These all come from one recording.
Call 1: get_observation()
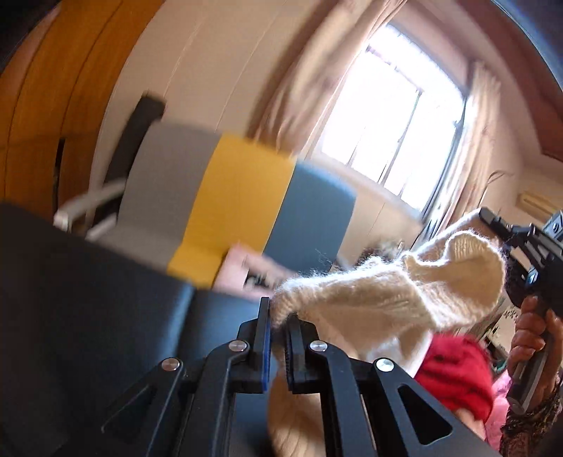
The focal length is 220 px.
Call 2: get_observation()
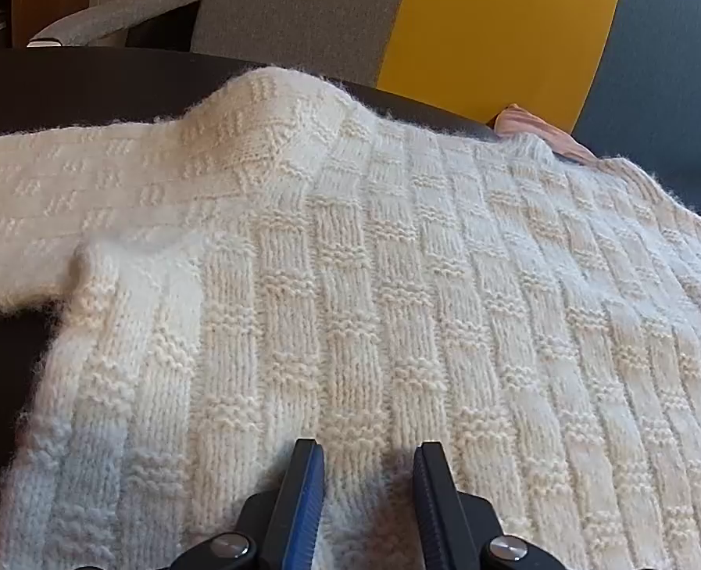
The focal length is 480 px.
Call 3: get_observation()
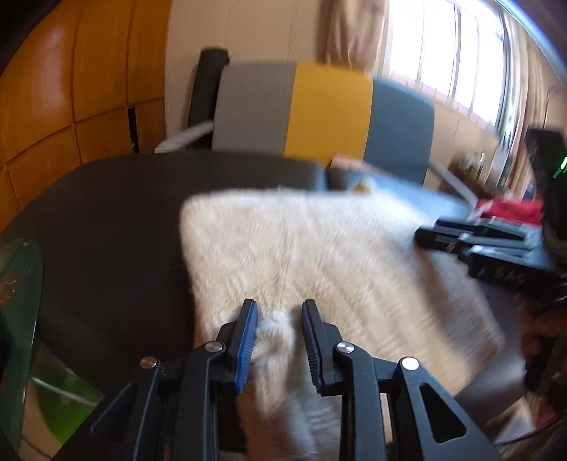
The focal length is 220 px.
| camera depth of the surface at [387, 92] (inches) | 28.4 |
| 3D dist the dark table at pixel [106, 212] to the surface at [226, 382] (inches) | 13.2 |
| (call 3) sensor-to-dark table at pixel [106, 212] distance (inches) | 10.3 |
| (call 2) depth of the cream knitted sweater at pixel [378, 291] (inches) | 6.5 |
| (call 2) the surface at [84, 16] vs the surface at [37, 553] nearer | surface at [37, 553] |
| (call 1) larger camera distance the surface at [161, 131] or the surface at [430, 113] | surface at [430, 113] |
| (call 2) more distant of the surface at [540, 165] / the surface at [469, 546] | surface at [540, 165] |
